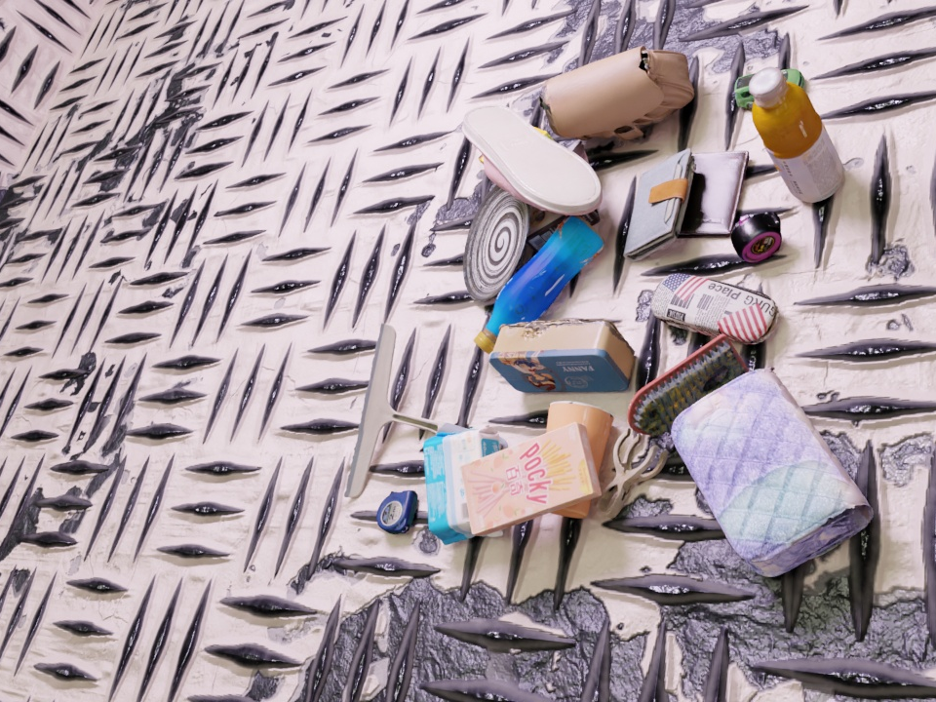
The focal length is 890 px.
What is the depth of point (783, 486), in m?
0.874
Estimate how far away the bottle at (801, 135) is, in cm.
100.9
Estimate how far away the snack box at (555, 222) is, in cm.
125.8
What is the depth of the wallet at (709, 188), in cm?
115.0
